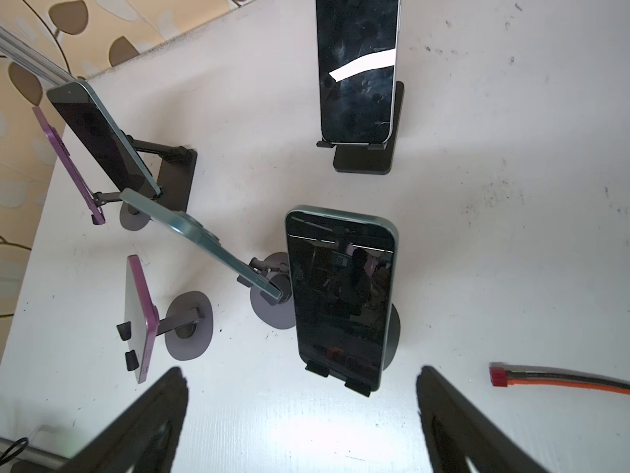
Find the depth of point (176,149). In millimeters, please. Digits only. 417
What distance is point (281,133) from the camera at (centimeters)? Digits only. 38.9
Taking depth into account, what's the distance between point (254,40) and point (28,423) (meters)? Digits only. 0.706
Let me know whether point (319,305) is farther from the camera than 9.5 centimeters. yes
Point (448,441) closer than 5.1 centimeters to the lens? no
